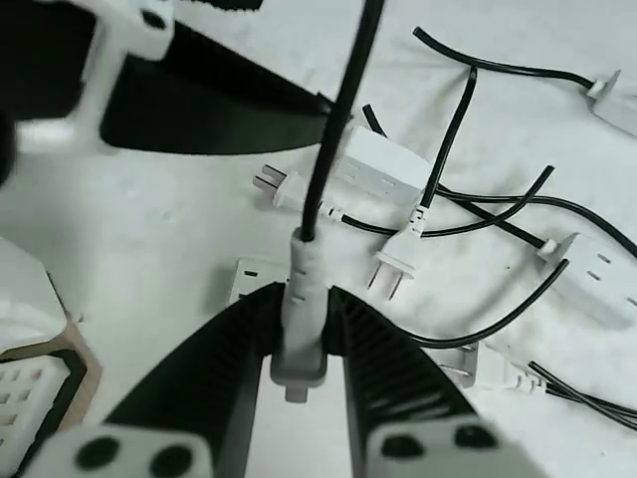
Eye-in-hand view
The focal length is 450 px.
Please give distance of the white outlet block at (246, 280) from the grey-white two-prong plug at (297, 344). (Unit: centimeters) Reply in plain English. Around 11.6 cm, point to point.
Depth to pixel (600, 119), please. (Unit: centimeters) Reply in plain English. Approximately 28.8 cm.
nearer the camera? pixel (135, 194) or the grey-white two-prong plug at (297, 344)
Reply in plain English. The grey-white two-prong plug at (297, 344) is nearer.
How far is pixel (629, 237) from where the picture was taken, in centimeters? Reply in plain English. I'd estimate 25.4 cm.
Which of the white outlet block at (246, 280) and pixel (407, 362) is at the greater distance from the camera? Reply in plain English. It's the white outlet block at (246, 280).
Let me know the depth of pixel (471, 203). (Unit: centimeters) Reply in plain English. Around 25.8 cm.
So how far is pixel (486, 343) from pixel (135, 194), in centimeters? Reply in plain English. They're about 20.6 cm apart.
